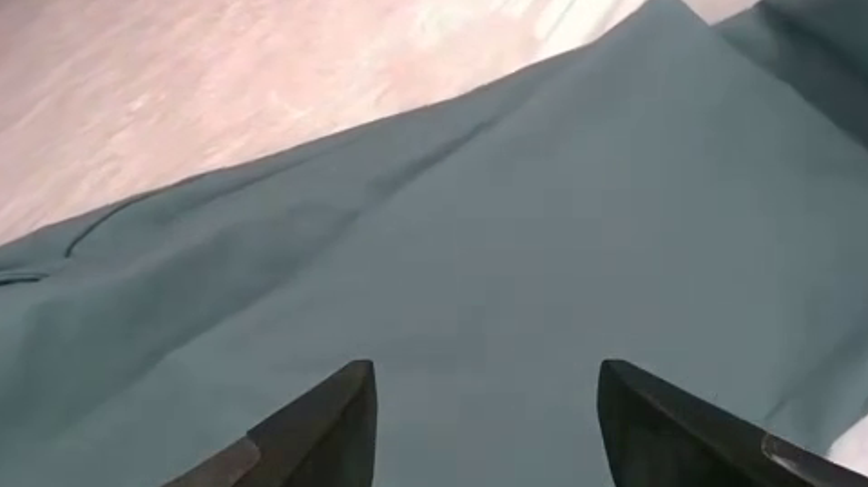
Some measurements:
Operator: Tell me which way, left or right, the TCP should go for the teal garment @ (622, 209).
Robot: right
